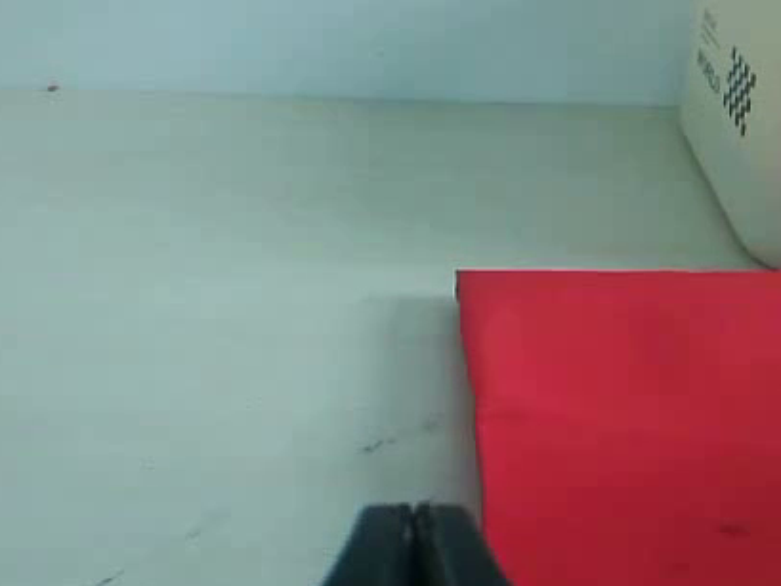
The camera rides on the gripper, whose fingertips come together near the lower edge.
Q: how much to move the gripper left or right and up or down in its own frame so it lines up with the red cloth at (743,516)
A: right by 11.8 centimeters and down by 11.3 centimeters
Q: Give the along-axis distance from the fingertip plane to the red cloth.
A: roughly 19.3 centimeters
